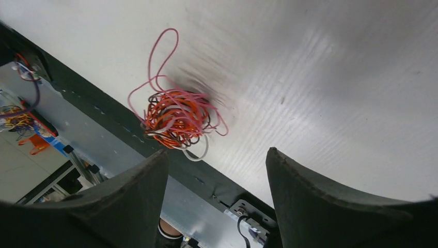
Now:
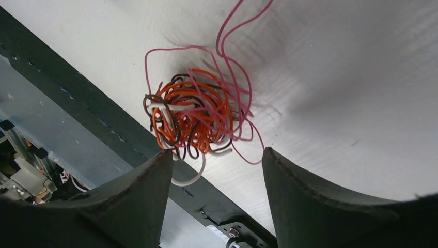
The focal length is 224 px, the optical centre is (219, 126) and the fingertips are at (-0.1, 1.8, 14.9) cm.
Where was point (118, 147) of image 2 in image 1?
[141, 148]
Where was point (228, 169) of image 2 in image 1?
[218, 148]
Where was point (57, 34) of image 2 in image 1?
[84, 65]
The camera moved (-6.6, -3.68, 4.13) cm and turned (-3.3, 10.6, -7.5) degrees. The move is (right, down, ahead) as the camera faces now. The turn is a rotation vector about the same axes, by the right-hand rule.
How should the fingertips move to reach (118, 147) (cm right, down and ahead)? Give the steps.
Same point in image 1: (141, 148)
Lens distortion: small
Corrected for the turn = (141, 148) rotated by (3.3, -10.6, 7.5) degrees = (90, 122)
Parallax in x = 90 - 118 = -28 px
Pixels from centre = 90 - 219 = -129 px
Depth = (focal length · move right - pixels from centre · move ahead) / parallax = (224 · (-6.6) - (-129) · 4.13) / (-28) = (-1478.4 - (-532.77)) / (-28) = -945.63 / (-28) = 33.8 cm
Right of the camera ≈ -15.4 cm
Down from the camera ≈ 3.3 cm
From the fingertips = (right, down, depth) - fingertips = (-15.4, 3.3, 33.8) - (-0.1, 1.8, 14.9) = (-15.3, 1.5, 18.9) cm
Would the fingertips close on that exact spot? no
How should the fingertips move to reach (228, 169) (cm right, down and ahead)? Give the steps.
Same point in image 1: (218, 148)
Lens distortion: small
Corrected for the turn = (218, 148) rotated by (3.3, -10.6, 7.5) degrees = (174, 132)
Parallax in x = 174 - 228 = -54 px
Pixels from centre = 174 - 219 = -45 px
Depth = (focal length · move right - pixels from centre · move ahead) / parallax = (224 · (-6.6) - (-45) · 4.13) / (-54) = (-1478.4 - (-185.85)) / (-54) = -1292.55 / (-54) = 23.9 cm
Right of the camera = (x - centre x) · depth / focal length = (228 - 219) · 23.9 / 224 = 1.0 cm
Down from the camera = (y - centre y) · depth / focal length = (169 - 126) · 23.9 / 224 = 4.6 cm
From the fingertips = (right, down, depth) - fingertips = (1.0, 4.6, 23.9) - (-0.1, 1.8, 14.9) = (1.1, 2.8, 9.0) cm
Would the fingertips close on that exact spot? no
